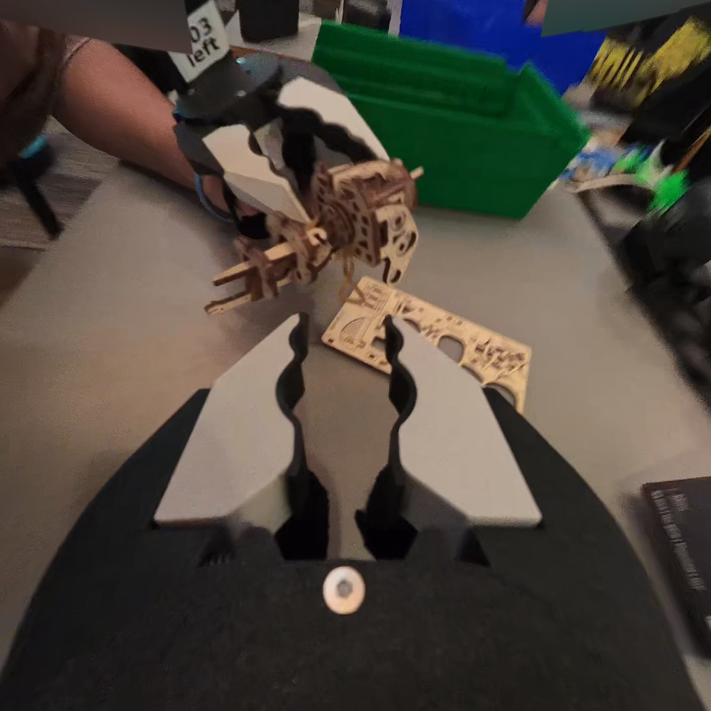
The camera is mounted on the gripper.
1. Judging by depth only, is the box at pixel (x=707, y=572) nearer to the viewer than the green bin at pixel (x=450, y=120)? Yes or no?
Yes.
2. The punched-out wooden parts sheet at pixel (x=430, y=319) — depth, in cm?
30.8 cm.
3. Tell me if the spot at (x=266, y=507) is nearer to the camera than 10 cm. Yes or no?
Yes.
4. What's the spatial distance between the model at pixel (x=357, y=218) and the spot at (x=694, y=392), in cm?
37.0 cm.
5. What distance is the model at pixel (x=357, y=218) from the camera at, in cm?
15.0 cm.
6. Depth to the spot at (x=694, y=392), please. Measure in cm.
32.3 cm.
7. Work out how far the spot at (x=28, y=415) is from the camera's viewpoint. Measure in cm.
20.7 cm.
